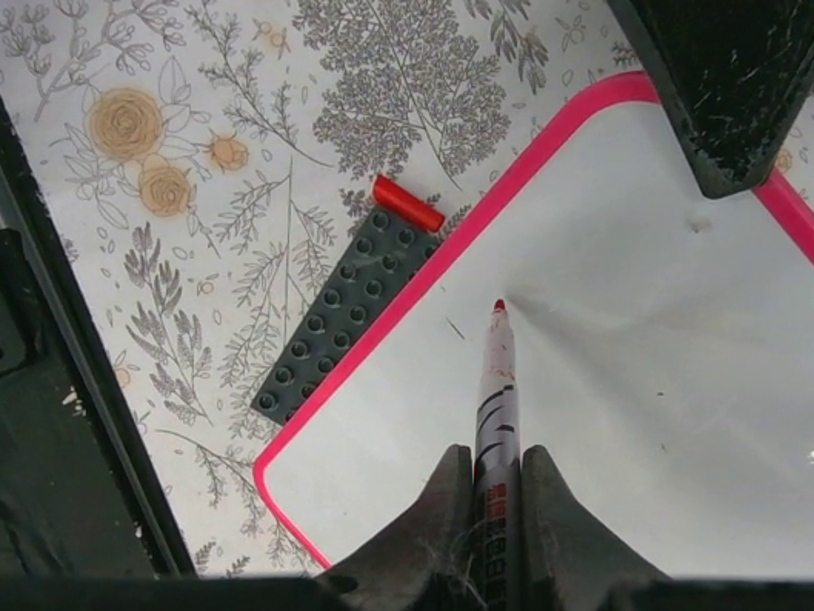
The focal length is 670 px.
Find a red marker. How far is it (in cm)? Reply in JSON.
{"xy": [496, 387], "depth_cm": 15.7}
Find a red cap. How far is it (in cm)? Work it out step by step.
Position in the image: (407, 205)
Opposite edges: (372, 185), (442, 225)
Size in the image = √((442 − 372)² + (225 − 185)²) = 81 px
Actual size ≈ 4.2 cm
Depth = focal length × actual size / size in the image = 670 × 4.2 / 81 = 34.7 cm
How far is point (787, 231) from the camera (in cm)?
14.9
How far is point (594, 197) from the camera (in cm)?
16.9
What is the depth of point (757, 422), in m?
0.19
